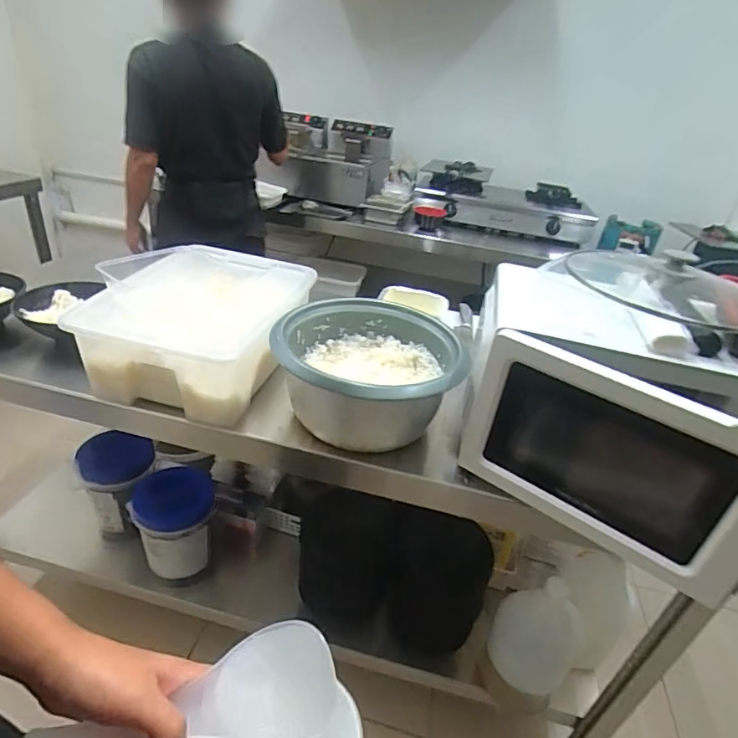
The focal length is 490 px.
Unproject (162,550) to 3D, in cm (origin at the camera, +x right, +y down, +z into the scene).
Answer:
(-42.7, 37.7, 102.5)

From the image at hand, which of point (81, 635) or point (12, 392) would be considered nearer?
point (81, 635)

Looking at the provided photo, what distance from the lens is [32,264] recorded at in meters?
2.245

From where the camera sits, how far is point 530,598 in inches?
34.26

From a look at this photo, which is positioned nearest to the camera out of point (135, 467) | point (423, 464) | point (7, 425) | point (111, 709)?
point (111, 709)

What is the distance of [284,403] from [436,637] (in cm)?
58.4

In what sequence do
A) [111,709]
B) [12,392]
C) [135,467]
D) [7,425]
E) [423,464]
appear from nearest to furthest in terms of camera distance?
1. [111,709]
2. [423,464]
3. [12,392]
4. [135,467]
5. [7,425]

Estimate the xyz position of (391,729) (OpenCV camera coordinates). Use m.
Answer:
(0.049, 0.798, 1.096)

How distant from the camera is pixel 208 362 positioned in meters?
0.669

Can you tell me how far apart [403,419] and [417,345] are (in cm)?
18.1

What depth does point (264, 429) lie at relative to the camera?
77.5 centimetres

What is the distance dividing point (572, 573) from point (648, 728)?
0.447 m

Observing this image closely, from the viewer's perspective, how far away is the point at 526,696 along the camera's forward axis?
930mm

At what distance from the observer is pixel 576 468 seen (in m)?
0.725

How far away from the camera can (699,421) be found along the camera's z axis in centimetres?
50.7

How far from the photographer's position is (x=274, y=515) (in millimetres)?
1233

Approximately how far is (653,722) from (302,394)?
114.9 centimetres

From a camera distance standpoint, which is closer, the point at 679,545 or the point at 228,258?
the point at 679,545

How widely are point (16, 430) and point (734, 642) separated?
2.441 m

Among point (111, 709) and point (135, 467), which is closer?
point (111, 709)

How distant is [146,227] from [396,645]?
169.3 cm

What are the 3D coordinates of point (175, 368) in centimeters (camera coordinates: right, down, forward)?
(-27.4, -0.1, 70.1)

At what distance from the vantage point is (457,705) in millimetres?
1148
